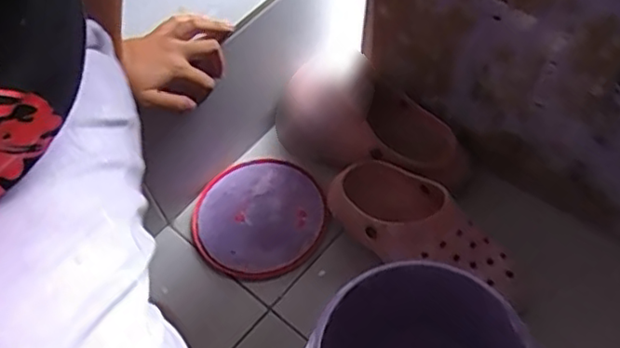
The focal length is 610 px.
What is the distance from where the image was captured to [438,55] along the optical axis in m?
0.726

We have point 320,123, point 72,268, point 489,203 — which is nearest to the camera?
point 72,268

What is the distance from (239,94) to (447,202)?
0.359 m

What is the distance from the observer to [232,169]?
0.843m

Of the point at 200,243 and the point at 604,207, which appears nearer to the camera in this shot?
the point at 604,207

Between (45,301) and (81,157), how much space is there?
4.94 inches

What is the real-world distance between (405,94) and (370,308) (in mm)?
313

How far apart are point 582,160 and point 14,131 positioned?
609 millimetres

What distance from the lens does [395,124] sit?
0.788m

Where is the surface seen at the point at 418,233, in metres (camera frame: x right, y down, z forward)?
(0.118, 0.064, 0.669)

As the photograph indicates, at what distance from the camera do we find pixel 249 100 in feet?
2.871

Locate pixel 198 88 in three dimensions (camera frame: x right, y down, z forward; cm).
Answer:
(-12.2, -9.3, 67.3)

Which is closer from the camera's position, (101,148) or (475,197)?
(101,148)

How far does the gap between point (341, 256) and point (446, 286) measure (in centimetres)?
21.4

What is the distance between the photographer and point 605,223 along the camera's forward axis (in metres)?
0.725

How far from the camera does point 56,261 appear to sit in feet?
0.902

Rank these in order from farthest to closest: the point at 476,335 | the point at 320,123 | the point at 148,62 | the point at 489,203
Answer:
the point at 320,123 → the point at 489,203 → the point at 148,62 → the point at 476,335

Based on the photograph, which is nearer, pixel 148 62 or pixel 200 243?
pixel 148 62

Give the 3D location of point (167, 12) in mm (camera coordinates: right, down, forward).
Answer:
(-174, -197, 749)

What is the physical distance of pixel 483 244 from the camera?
0.674 m

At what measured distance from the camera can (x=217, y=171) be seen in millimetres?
882

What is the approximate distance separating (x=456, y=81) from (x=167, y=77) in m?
0.336

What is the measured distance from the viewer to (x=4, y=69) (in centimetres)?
24.0
